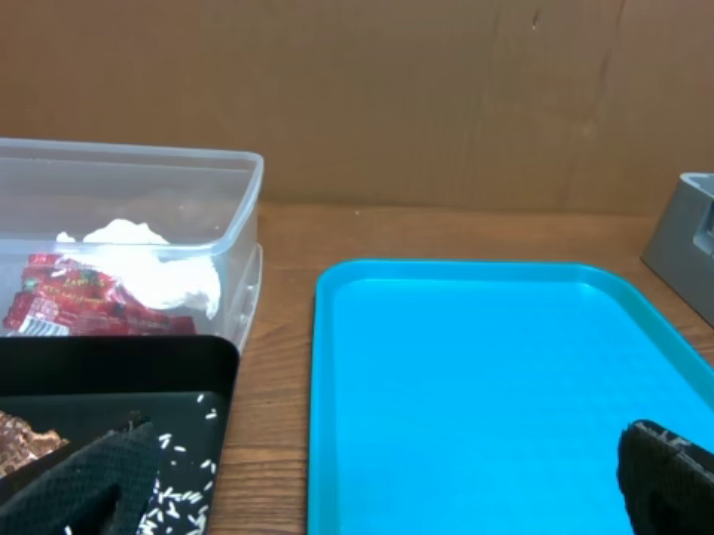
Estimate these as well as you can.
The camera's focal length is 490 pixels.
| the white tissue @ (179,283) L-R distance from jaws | 128 mm to the left. |
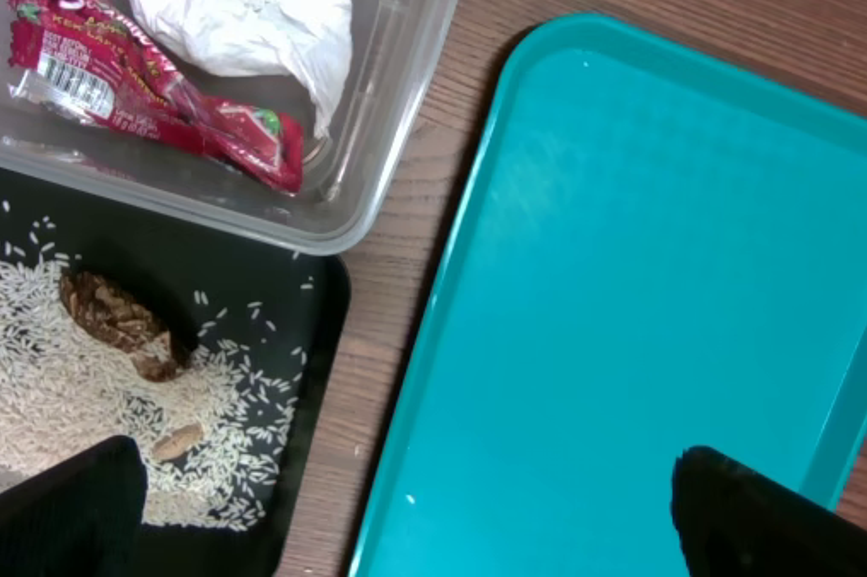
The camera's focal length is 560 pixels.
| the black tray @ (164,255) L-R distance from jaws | 124 mm to the left. |
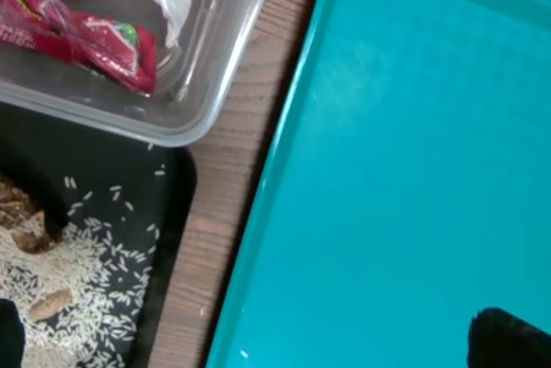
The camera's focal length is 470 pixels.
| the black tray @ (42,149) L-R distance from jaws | 122 mm to the left. |
